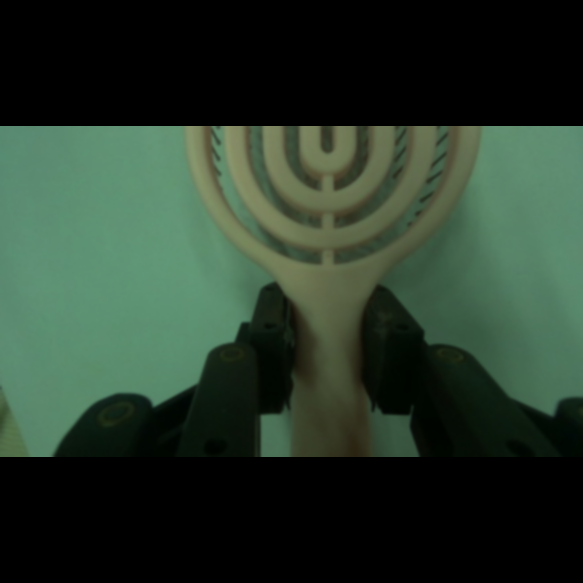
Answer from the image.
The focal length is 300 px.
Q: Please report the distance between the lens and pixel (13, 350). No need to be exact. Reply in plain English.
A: Maybe 11cm.
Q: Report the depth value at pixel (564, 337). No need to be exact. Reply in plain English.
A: It's 11cm away.
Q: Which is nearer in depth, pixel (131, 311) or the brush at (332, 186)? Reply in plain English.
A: Closer: the brush at (332, 186)
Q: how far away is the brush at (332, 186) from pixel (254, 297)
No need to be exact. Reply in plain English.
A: That's roughly 5cm.
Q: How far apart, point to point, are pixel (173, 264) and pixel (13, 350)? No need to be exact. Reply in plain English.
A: ~7cm
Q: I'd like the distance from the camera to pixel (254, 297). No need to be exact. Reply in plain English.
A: That's 11cm.
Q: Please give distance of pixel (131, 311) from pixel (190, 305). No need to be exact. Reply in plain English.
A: Looks like 2cm.
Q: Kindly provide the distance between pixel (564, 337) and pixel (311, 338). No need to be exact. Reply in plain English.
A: That's roughly 10cm.
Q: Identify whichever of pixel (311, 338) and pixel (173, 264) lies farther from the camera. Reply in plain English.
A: Pixel (173, 264), it's more distant.
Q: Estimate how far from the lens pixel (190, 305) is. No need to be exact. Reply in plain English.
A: Looks like 11cm.
